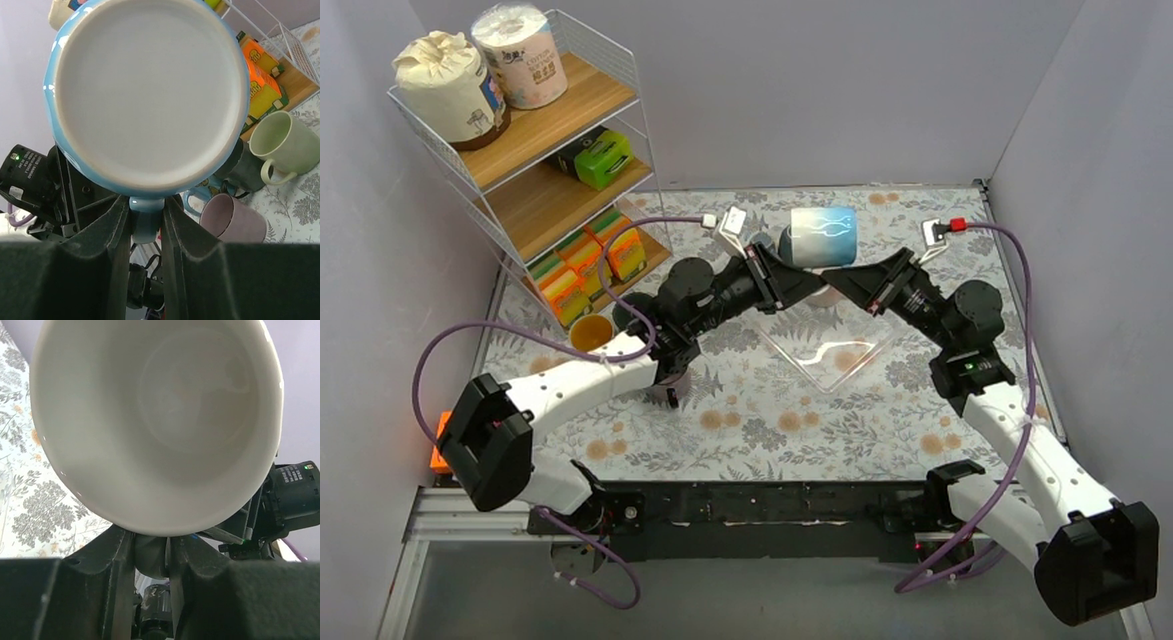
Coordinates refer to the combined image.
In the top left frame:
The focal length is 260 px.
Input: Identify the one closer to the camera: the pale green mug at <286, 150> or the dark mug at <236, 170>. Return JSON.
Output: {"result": "pale green mug"}
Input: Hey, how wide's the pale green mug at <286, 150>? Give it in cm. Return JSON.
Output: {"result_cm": 9.7}
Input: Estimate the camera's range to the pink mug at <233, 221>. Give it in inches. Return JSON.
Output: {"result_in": 17.2}
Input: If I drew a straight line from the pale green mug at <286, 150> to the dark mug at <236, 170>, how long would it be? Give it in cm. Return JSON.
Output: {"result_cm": 9.8}
